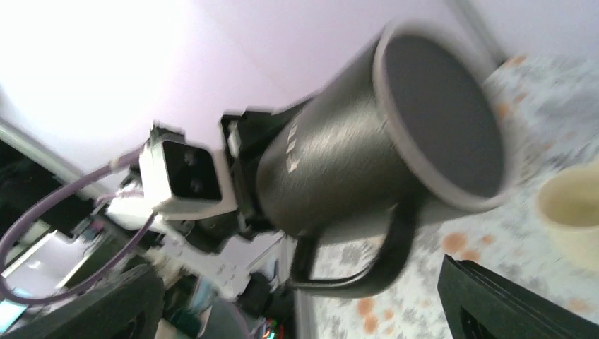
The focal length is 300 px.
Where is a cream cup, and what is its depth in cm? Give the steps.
Location: (568, 194)
Opposite edges: (567, 168), (567, 258)
Size in pixels = 258 - 168 = 90 px
Actual size ≈ 10.6 cm
Depth = focal length × actual size / size in pixels = 300 × 10.6 / 90 = 35.3 cm
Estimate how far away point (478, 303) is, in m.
0.08
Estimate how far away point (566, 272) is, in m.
0.37
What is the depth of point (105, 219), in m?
0.49
